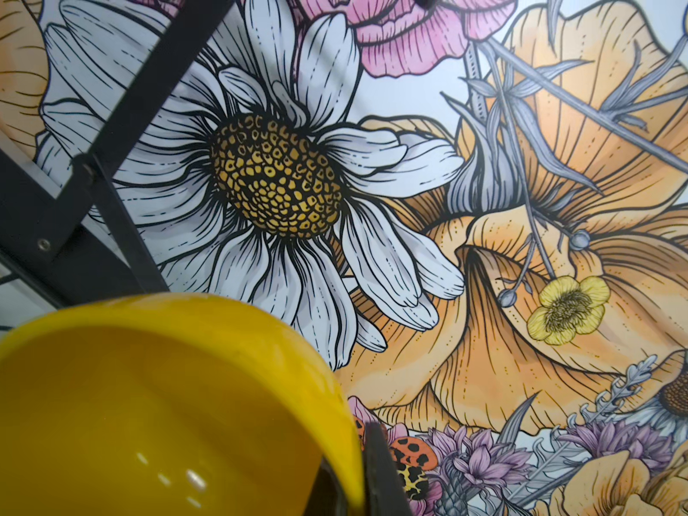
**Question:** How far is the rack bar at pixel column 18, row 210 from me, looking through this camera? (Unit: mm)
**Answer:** About 140 mm.

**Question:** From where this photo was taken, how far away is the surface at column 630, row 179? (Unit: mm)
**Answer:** About 197 mm.

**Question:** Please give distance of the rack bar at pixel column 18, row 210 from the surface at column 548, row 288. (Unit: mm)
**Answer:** About 328 mm.

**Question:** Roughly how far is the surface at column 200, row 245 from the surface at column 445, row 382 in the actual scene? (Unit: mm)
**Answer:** About 246 mm.

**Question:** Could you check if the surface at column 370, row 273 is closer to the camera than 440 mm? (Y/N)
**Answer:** Y.

